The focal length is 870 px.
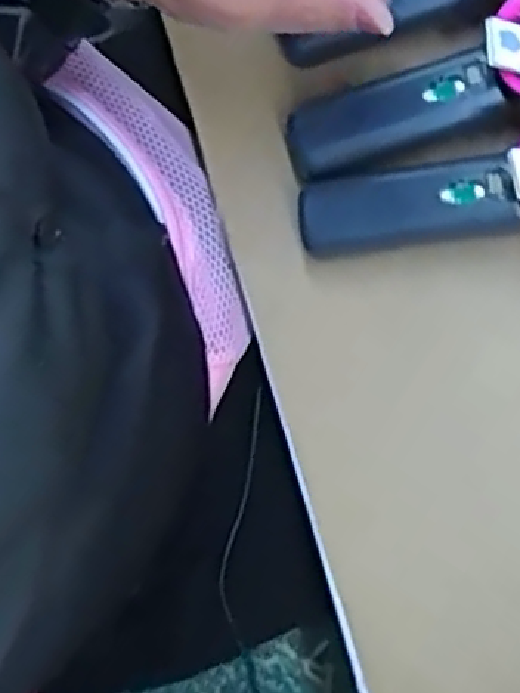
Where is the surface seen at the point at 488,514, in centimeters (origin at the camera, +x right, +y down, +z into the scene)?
(14.0, 10.2, 53.9)

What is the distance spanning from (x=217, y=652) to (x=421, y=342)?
0.237 meters

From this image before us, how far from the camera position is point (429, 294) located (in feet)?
1.755

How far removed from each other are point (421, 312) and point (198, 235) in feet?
0.521

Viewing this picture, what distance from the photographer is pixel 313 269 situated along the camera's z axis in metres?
0.574

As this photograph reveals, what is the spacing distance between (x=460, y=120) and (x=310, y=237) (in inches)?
3.46

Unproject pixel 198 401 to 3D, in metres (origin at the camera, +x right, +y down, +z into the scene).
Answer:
(-0.028, 0.025, 0.444)

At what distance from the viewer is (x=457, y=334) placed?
0.534m

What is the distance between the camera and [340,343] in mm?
583

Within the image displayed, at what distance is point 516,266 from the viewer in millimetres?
481

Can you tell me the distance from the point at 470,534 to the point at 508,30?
31.8 cm

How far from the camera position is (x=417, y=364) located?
1.833 feet

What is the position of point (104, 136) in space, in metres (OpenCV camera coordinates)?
(-0.079, -0.108, 0.453)

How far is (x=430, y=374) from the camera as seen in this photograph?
0.555 metres

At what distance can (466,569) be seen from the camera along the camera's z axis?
54.6 cm

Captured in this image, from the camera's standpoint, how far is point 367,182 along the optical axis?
15.37 inches
